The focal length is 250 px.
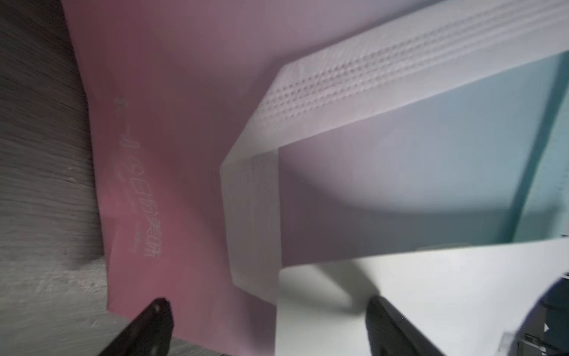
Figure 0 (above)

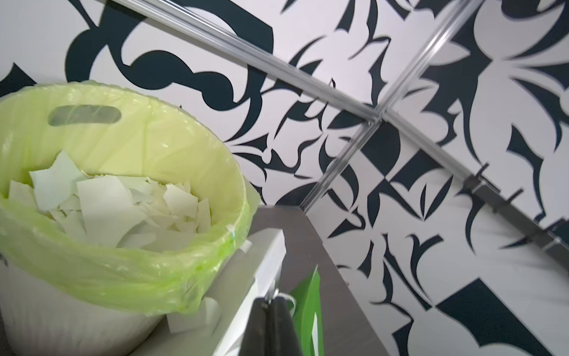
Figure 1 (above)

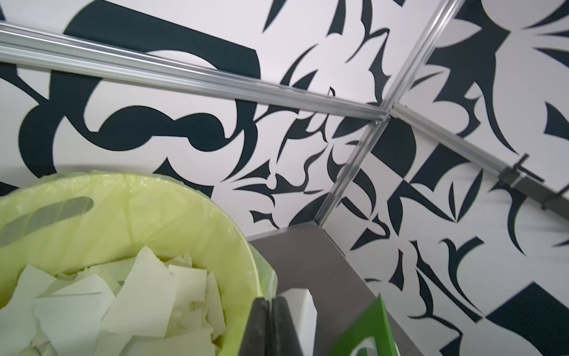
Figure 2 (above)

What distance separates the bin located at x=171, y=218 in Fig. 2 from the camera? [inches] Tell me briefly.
I'd estimate 13.1 inches.

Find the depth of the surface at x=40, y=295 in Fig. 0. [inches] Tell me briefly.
5.5 inches.

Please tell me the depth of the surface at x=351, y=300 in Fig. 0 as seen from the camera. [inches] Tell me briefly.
Roughly 4.0 inches from the viewpoint.

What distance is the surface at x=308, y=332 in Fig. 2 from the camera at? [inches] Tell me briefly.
Estimated at 12.1 inches.

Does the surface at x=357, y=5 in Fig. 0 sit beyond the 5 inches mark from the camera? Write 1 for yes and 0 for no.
0

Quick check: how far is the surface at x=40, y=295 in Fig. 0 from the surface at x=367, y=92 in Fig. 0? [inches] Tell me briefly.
8.1 inches or so.

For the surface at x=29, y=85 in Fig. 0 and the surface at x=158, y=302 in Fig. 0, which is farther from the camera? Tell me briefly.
My answer is the surface at x=29, y=85 in Fig. 0.

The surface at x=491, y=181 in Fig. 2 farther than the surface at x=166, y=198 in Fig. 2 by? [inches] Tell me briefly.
It's 12.0 inches farther away.

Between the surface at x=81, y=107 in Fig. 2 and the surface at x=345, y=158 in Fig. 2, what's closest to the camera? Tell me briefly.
I'd say the surface at x=81, y=107 in Fig. 2.

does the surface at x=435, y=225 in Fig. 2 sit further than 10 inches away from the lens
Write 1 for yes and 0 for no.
1

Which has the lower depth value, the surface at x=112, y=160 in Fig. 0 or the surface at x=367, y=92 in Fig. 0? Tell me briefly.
That's the surface at x=367, y=92 in Fig. 0.

